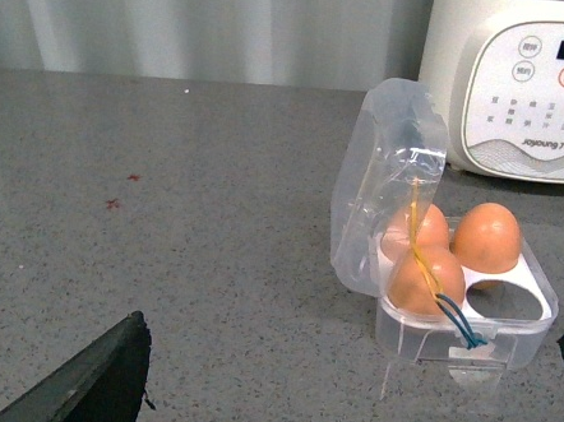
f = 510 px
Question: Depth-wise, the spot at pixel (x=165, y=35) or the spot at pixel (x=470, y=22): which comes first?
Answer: The spot at pixel (x=470, y=22)

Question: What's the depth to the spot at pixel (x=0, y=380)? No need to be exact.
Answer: 11 inches

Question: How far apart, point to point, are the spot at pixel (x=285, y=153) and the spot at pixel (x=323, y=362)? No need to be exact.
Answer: 11 inches

